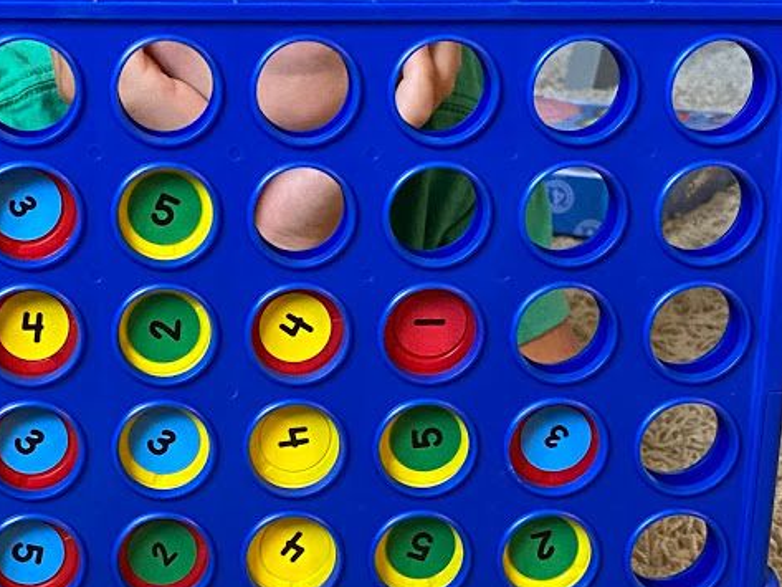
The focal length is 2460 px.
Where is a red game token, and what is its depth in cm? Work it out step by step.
Pixel: (430, 333)
Edges: (389, 356), (472, 308)
Size in pixels = √((472 − 389)² + (356 − 308)²) = 96 px
Real size ≈ 2.6 cm
Distance from the camera = focal length × real size ÷ size in pixels = 2460 × 2.6 ÷ 96 = 66.6 cm
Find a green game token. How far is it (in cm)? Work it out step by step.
Pixel: (425, 447)
Edges: (381, 460), (468, 432)
Size in pixels = √((468 − 381)² + (460 − 432)²) = 91 px
Real size ≈ 2.6 cm
Distance from the camera = focal length × real size ÷ size in pixels = 2460 × 2.6 ÷ 91 = 70.3 cm
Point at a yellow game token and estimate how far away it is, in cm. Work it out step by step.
Pixel: (166, 214)
Edges: (118, 219), (214, 210)
Size in pixels = √((214 − 118)² + (219 − 210)²) = 96 px
Real size ≈ 2.6 cm
Distance from the camera = focal length × real size ÷ size in pixels = 2460 × 2.6 ÷ 96 = 66.6 cm
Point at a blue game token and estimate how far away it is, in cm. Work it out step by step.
Pixel: (164, 447)
Edges: (119, 447), (210, 447)
Size in pixels = 210 − 119 = 91 px
Real size ≈ 2.5 cm
Distance from the camera = focal length × real size ÷ size in pixels = 2460 × 2.5 ÷ 91 = 67.6 cm
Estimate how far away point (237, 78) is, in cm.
63.7
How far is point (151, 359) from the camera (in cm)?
66.4
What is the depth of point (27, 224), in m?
0.65
